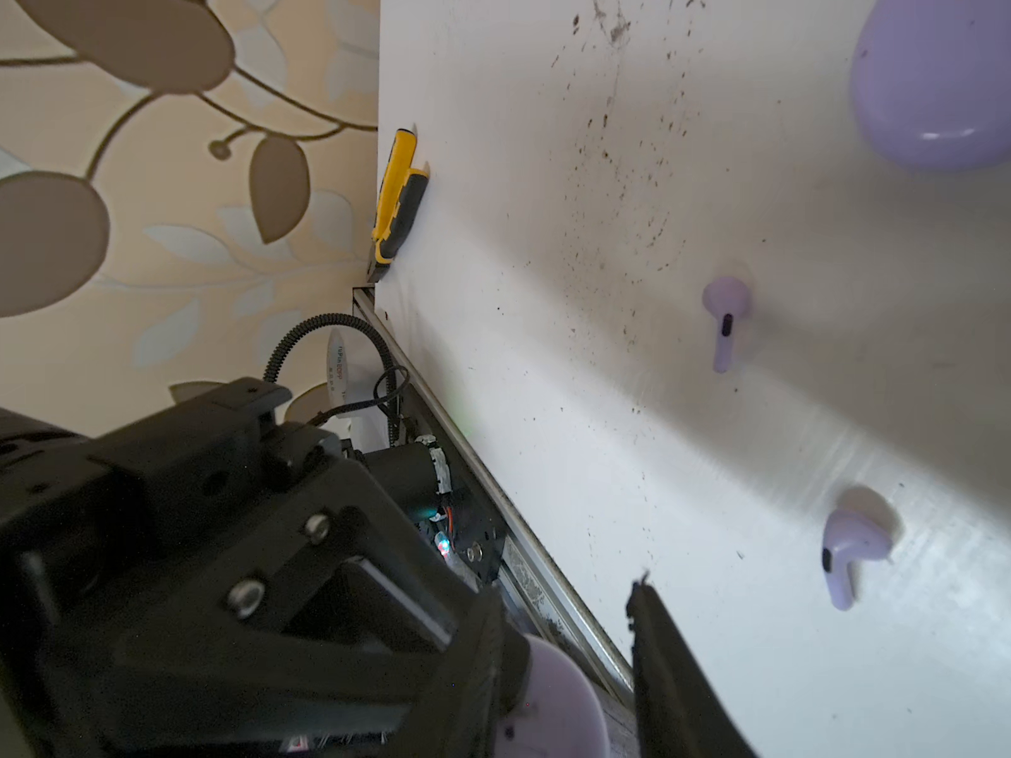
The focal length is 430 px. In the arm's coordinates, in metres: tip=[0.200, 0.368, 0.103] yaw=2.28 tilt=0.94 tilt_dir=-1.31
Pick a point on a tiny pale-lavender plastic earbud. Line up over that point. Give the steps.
Tiny pale-lavender plastic earbud: pixel (725, 295)
Going straight down, the gripper lands at: (765, 495)
Gap right in the image ≈ -0.012 m
Gap up in the image ≈ 0.068 m
Image right, in the arm's axes = (cos(yaw), sin(yaw)) = (cos(2.28), sin(2.28)) = (-0.651, 0.759)
Image up, in the arm's axes = (-sin(yaw), cos(yaw)) = (-0.759, -0.651)
Move = gap right × image right + gap up × image up = -0.012 × (-0.651, 0.759) + 0.068 × (-0.759, -0.651) = (-0.044, -0.053) m
Target = tip + move = (0.200, 0.368) + (-0.044, -0.053) = (0.156, 0.315) m
Distance to move = √((-0.044)² + (-0.053)²) = 0.069 m
Lined up already (within 0.02 m)? 0.069 ≥ 0.02, so no
